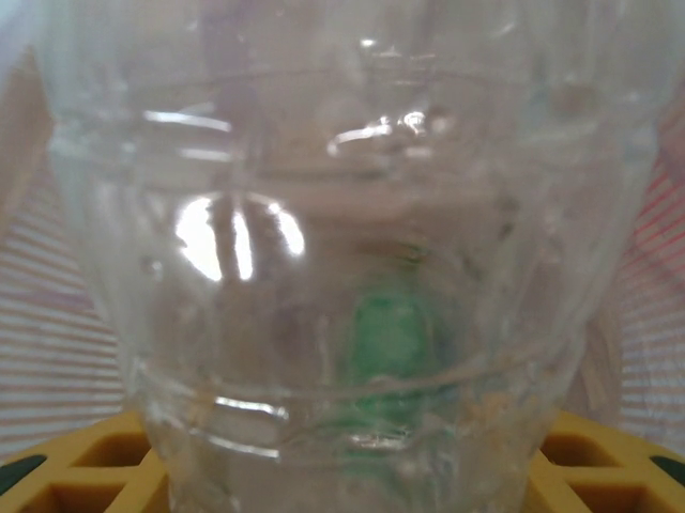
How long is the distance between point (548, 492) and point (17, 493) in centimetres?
7.0

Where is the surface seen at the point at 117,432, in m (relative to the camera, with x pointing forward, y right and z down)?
(0.070, -0.038, 0.030)

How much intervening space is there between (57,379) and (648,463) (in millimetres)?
196

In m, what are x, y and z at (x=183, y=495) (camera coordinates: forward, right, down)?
(0.058, -0.022, 0.034)

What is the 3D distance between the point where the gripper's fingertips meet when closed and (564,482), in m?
0.047

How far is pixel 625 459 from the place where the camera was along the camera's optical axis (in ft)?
0.202

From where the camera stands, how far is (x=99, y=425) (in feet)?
0.236

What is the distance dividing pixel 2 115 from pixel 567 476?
18.8 cm

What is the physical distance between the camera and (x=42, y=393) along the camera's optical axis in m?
0.164

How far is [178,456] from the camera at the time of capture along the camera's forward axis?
64 mm

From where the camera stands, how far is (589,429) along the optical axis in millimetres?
70

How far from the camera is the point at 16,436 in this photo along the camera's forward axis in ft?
0.508

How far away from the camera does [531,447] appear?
0.227 feet

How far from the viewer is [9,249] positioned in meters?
0.149

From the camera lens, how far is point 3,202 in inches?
5.78

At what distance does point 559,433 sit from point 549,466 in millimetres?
12

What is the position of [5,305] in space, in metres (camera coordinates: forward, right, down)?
(0.150, -0.121, 0.018)
